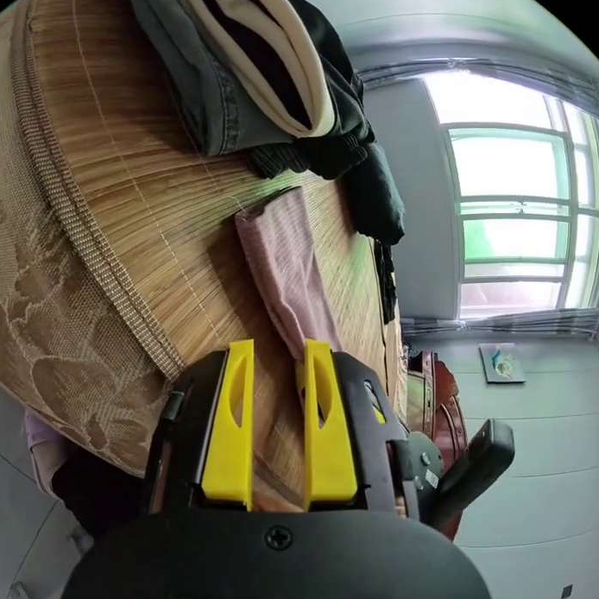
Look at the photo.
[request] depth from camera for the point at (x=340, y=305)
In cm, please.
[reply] Its depth is about 49.2 cm.
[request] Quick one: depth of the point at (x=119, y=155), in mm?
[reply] That's 112 mm.
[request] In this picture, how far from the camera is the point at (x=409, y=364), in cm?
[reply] Somewhere near 268.2 cm.
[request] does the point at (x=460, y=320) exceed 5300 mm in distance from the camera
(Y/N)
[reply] N
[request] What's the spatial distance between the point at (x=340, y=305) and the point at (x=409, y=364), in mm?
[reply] About 2619 mm apart.
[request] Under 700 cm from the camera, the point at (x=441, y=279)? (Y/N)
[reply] Y
